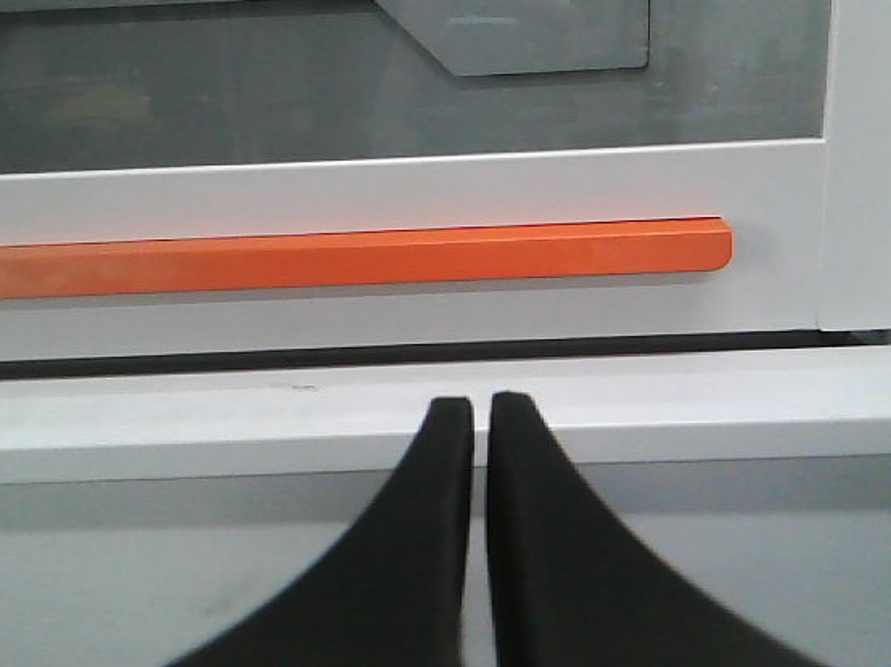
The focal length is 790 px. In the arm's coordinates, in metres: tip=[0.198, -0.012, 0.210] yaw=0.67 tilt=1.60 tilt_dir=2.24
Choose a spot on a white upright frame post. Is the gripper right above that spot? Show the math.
White upright frame post: pixel (882, 121)
Going straight down, the gripper lands: below the picture
Error right in the picture ≈ 0.205 m
Error up in the picture ≈ 0.297 m
Picture right, in the arm's axes = (cos(yaw), sin(yaw)) = (cos(0.67), sin(0.67)) = (0.784, 0.621)
Picture up, in the arm's axes = (-sin(yaw), cos(yaw)) = (-0.621, 0.784)
Move = error right × picture right + error up × picture up = 0.205 × (0.784, 0.621) + 0.297 × (-0.621, 0.784) = (-0.024, 0.360) m
Goal = tip + move = (0.198, -0.012) + (-0.024, 0.360) = (0.174, 0.348) m
Length of the move = √((-0.024)² + 0.360²) = 0.361 m
Lined up (within 0.02 m)? 0.361 ≥ 0.02, so no
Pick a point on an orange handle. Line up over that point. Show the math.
Orange handle: pixel (343, 259)
Going straight down, the gripper lands: below the picture
Error right in the picture ≈ -0.070 m
Error up in the picture ≈ 0.282 m
Picture right, in the arm's axes = (cos(yaw), sin(yaw)) = (cos(0.67), sin(0.67)) = (0.784, 0.621)
Picture up, in the arm's axes = (-sin(yaw), cos(yaw)) = (-0.621, 0.784)
Move = error right × picture right + error up × picture up = -0.070 × (0.784, 0.621) + 0.282 × (-0.621, 0.784) = (-0.230, 0.178) m
Goal = tip + move = (0.198, -0.012) + (-0.230, 0.178) = (-0.032, 0.166) m
Length of the move = √((-0.230)² + 0.178²) = 0.291 m
Lined up before the move (within 0.02 m)? 0.291 ≥ 0.02, so no
